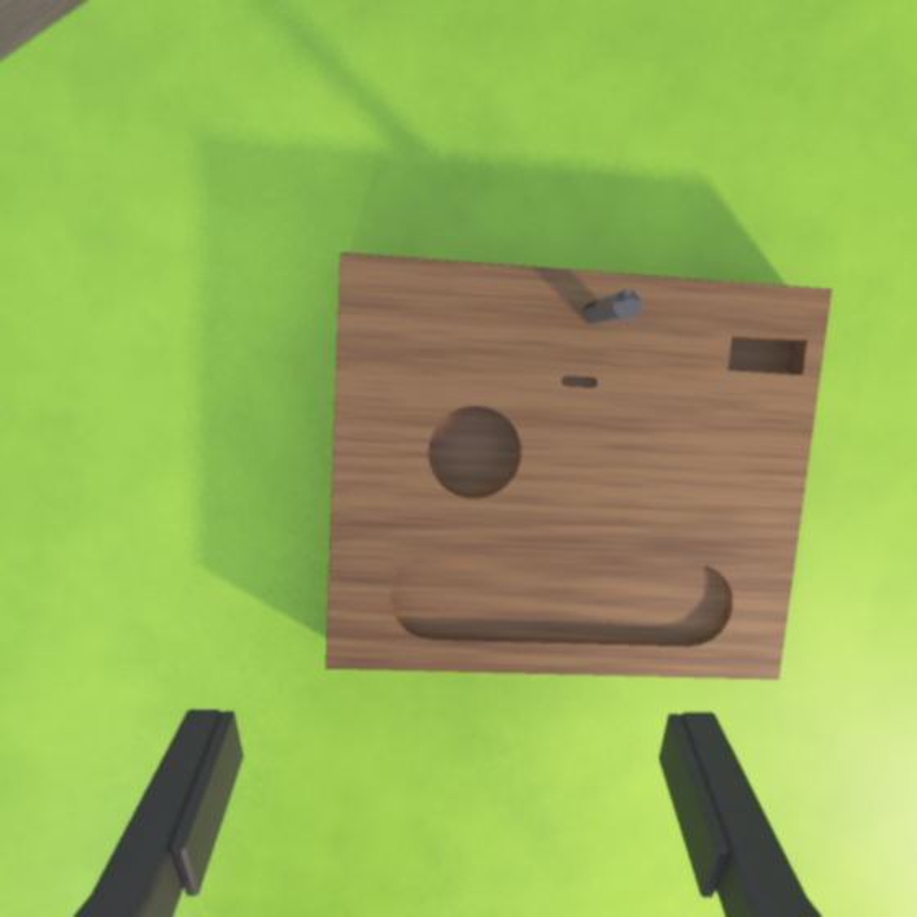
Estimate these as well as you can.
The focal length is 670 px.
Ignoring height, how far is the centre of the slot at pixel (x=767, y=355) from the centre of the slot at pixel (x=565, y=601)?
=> 12.3 centimetres
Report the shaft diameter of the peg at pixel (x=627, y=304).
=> 0.9 centimetres
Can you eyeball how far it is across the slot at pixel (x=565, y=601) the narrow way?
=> 3.5 centimetres
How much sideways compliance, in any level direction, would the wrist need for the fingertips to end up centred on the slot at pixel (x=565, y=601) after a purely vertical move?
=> 6.3 centimetres
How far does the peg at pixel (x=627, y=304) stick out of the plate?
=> 3.8 centimetres
